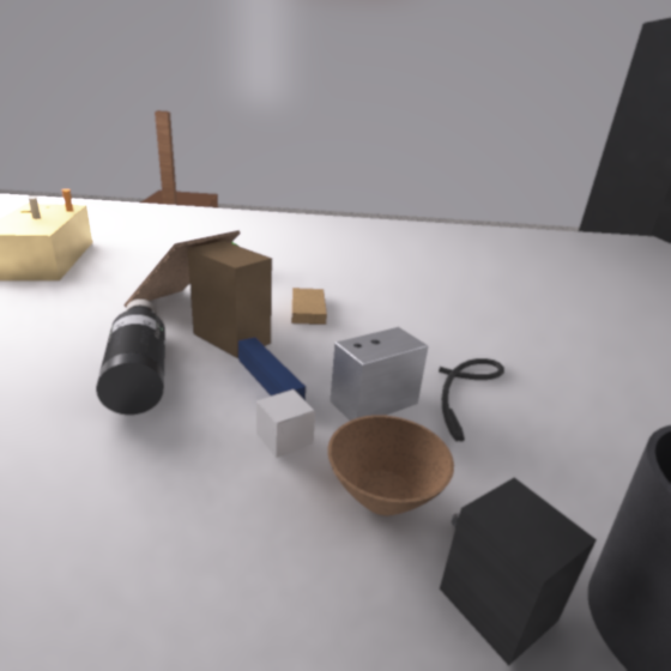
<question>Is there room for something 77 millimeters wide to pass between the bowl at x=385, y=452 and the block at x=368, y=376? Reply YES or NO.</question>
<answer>NO</answer>
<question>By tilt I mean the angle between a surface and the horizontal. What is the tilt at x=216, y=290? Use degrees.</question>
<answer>Roughly 90 degrees</answer>
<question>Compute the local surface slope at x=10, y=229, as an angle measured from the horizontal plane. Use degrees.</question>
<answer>Roughly 1 degree</answer>
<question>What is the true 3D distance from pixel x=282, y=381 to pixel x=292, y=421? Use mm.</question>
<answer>Roughly 63 millimeters</answer>
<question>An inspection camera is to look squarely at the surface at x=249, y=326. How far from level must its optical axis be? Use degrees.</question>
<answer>Roughly 0 degrees</answer>
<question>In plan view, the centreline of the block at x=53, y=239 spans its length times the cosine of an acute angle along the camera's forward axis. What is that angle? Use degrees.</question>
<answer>Roughly 13 degrees</answer>
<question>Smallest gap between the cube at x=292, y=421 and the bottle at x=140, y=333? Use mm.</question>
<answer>Roughly 79 millimeters</answer>
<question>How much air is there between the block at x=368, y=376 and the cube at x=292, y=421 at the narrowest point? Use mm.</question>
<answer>Roughly 42 millimeters</answer>
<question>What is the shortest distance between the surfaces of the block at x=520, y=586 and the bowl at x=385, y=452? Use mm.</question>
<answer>Roughly 28 millimeters</answer>
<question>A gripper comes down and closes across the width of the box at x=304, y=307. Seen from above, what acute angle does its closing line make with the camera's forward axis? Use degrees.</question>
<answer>Roughly 86 degrees</answer>
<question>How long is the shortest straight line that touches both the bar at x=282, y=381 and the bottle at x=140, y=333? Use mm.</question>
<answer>Roughly 66 millimeters</answer>
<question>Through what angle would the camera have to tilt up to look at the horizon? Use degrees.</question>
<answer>Roughly 27 degrees</answer>
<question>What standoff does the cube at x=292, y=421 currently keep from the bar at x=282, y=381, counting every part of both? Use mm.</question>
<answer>Roughly 11 millimeters</answer>
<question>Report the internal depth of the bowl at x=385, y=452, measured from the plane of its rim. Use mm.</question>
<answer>Roughly 32 millimeters</answer>
